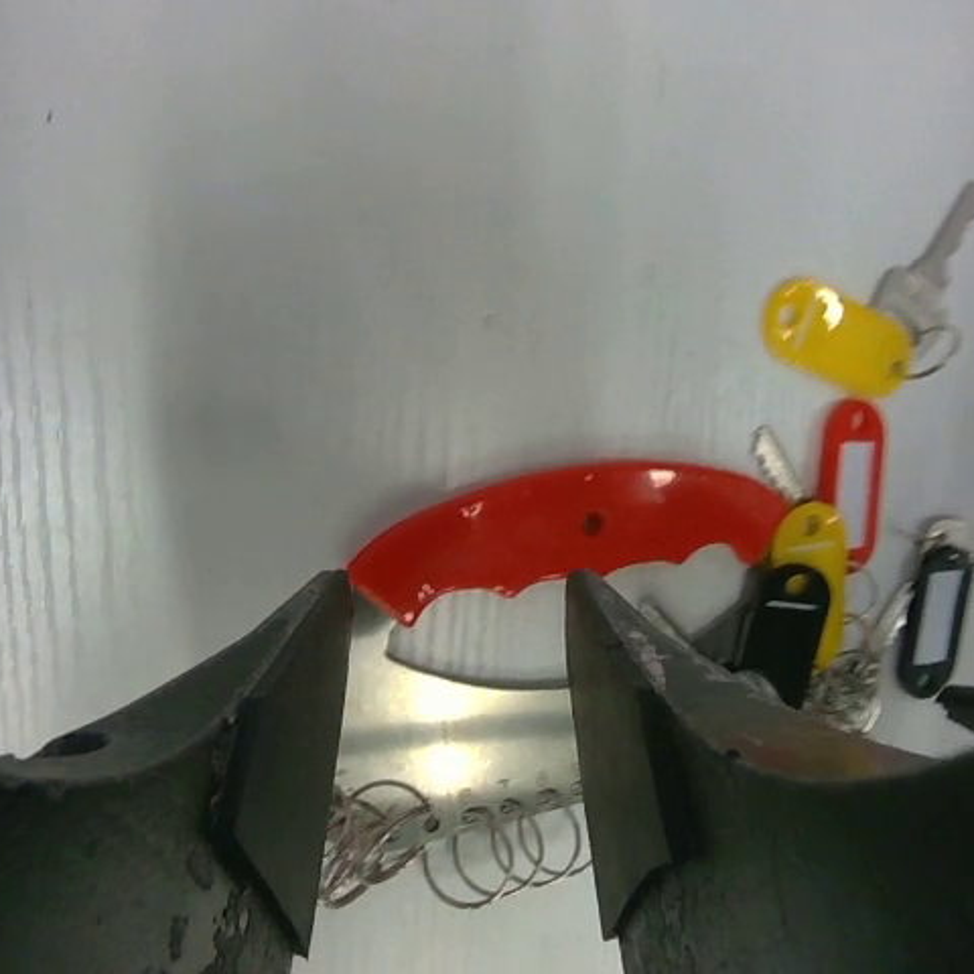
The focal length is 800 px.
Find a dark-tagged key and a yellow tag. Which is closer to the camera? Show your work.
Dark-tagged key: at (934, 617), depth ≈ 23.9 cm
Yellow tag: at (822, 333), depth ≈ 20.9 cm
Compare the depths: 20.9 < 23.9
Closer: yellow tag
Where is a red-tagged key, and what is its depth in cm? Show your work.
Location: (853, 447)
Edges: (846, 531), (857, 400)
Apparent size = √((857 − 846)² + (531 − 400)²) = 131 px
Real size ≈ 3.7 cm
Depth = focal length × real size / apparent size = 800 × 3.7 / 131 = 22.6 cm
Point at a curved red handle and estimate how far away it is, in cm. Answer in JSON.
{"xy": [605, 516], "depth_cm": 19.3}
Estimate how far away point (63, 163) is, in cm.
14.9
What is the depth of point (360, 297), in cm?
17.1
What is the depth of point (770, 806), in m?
0.051
